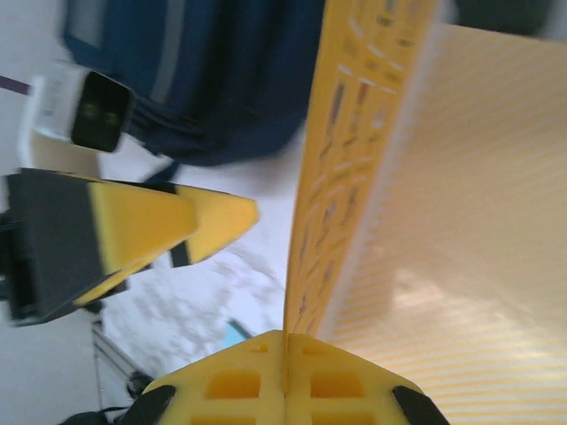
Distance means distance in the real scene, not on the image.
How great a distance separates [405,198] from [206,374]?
0.17 meters

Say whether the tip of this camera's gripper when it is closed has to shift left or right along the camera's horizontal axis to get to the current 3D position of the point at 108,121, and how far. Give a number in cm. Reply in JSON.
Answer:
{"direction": "left", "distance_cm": 9.0}

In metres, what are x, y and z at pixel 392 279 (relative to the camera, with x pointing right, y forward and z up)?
(0.071, 0.229, -0.045)

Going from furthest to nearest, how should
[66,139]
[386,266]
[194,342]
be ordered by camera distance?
[194,342] → [386,266] → [66,139]

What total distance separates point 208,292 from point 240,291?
0.06 metres

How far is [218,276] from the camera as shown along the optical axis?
376 mm

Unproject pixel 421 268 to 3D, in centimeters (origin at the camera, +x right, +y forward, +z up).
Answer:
(8.5, 21.5, -3.5)

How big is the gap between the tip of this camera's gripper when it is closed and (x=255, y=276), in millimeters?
240

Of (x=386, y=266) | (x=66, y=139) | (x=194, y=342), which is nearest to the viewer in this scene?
(x=66, y=139)

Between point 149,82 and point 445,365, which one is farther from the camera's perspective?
point 149,82

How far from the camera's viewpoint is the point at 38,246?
0.12 m

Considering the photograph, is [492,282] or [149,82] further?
[149,82]

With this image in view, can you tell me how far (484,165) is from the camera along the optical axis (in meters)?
0.18

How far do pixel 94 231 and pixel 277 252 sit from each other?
204 mm

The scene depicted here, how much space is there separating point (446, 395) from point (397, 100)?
182 mm

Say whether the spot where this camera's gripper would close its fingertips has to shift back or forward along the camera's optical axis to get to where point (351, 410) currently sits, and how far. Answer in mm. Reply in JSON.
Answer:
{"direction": "back", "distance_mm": 36}

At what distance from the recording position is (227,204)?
0.22 metres

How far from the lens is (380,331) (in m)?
0.24

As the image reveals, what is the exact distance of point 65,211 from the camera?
11.3cm

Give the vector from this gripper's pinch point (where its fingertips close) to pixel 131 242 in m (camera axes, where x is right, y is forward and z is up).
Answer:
(-0.052, 0.021, 0.026)

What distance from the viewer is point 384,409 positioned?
0.187 feet

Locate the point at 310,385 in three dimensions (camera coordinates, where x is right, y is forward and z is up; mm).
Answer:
(5, 68, -34)

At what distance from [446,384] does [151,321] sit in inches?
17.03

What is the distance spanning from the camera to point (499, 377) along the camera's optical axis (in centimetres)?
19.2

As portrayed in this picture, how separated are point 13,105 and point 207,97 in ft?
1.70

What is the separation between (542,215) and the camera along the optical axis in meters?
0.17

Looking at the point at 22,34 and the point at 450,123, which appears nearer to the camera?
the point at 450,123
